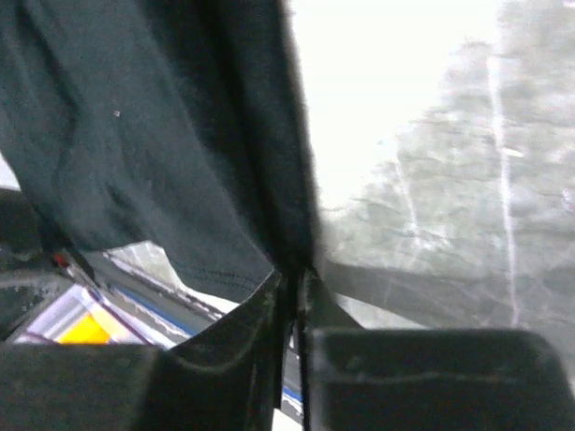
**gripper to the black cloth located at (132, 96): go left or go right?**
Left

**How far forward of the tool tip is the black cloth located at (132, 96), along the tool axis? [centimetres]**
3.9 cm

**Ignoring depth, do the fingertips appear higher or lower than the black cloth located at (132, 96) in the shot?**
Lower

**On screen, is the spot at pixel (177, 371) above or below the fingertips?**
Below

